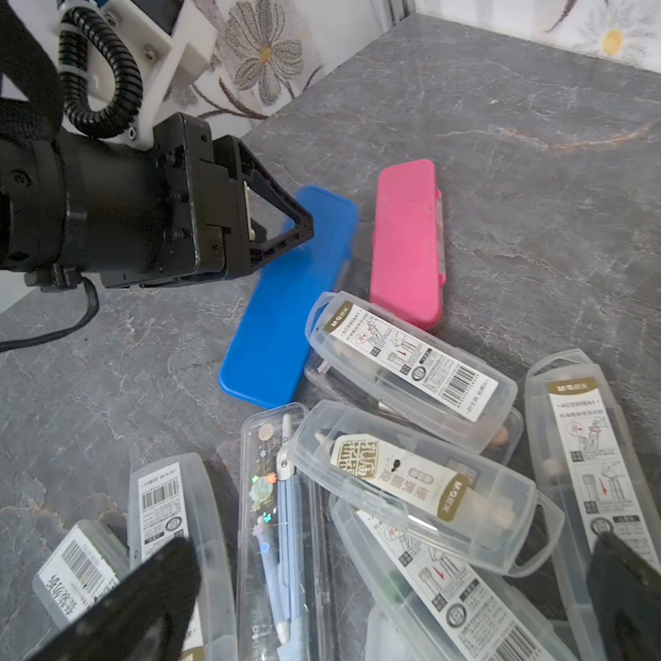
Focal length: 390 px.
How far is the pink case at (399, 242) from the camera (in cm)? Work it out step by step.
True span ≈ 5.4 cm
Opposite edges: (373, 241), (443, 245)
Apparent span = √((443 − 373)² + (245 − 241)²) = 70 px
Depth = focal length × true span / apparent span = 390 × 5.4 / 70 = 30.1 cm
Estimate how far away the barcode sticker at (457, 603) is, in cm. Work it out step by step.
True span ≈ 2.3 cm
Opposite edges: (438, 622), (483, 581)
Apparent span = √((483 − 438)² + (622 − 581)²) = 61 px
Depth = focal length × true span / apparent span = 390 × 2.3 / 61 = 14.7 cm
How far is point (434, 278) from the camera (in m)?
0.28
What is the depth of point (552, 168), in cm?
32.9
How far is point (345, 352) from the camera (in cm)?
23.2
